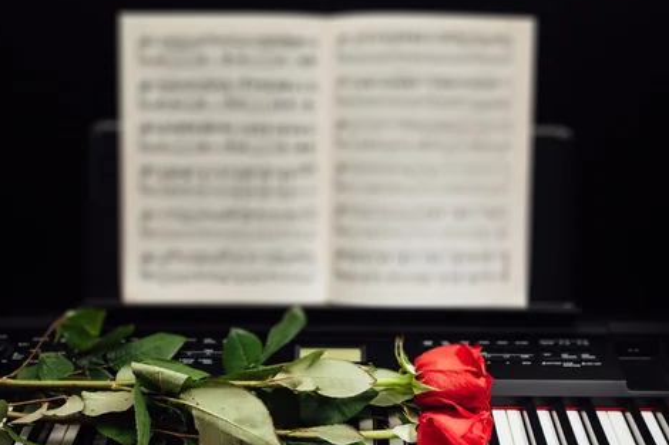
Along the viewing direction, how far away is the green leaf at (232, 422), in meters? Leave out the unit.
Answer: 1.122
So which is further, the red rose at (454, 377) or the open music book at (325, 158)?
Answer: open music book
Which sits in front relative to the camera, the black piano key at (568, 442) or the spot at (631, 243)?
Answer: black piano key at (568, 442)
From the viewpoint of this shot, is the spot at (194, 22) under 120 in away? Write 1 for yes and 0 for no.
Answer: 1
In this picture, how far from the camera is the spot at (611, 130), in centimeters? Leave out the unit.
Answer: 144.5
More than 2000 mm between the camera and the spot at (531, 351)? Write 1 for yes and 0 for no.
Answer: 0
